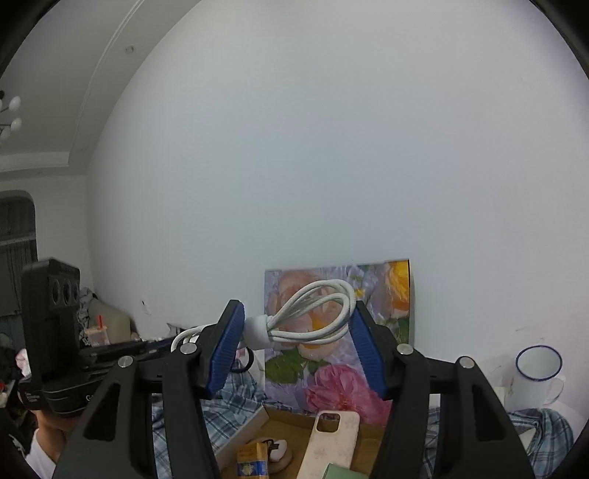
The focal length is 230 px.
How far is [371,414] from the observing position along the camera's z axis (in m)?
0.300

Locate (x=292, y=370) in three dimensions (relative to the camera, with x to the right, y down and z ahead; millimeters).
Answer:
(-3, 251, 410)

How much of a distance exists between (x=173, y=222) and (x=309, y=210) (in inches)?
20.21

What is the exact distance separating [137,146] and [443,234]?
125.0cm

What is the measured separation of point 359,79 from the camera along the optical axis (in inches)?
14.26

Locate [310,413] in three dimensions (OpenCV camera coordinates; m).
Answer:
(0.034, 0.339, 0.366)

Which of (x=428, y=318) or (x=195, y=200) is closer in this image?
(x=428, y=318)

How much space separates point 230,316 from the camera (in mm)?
103

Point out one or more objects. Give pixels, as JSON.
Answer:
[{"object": "coiled white cable", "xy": [313, 319]}, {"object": "gold packet", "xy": [252, 459]}, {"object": "cream phone case", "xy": [331, 446]}, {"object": "enamel mug", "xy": [538, 376]}]

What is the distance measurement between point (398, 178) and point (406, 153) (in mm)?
49

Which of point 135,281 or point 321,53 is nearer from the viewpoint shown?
point 321,53

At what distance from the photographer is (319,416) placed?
29.4 centimetres

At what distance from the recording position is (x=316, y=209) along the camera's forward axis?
443mm

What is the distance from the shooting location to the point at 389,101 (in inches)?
13.49

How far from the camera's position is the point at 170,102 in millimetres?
687

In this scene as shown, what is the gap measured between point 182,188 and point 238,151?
0.861 feet

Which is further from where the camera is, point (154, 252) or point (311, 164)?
point (154, 252)

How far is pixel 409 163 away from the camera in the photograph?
344 millimetres
